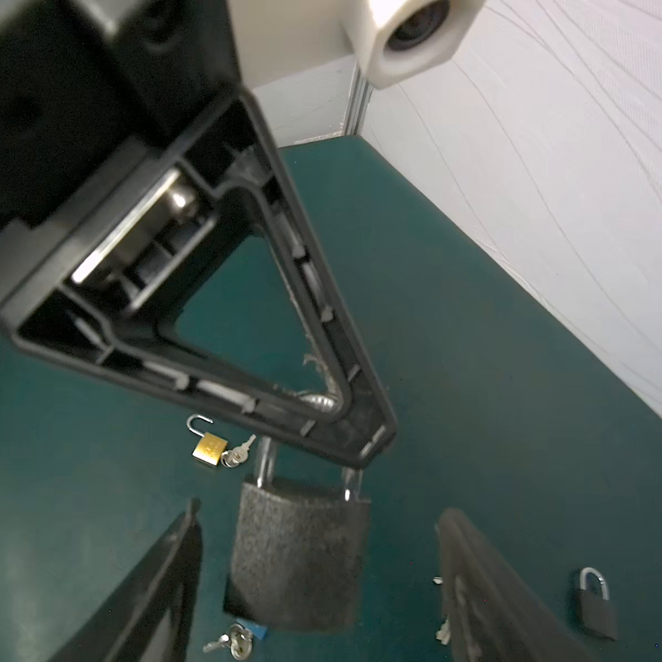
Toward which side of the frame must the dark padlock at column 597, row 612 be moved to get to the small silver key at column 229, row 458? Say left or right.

left

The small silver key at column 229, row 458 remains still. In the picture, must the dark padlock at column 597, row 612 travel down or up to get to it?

up

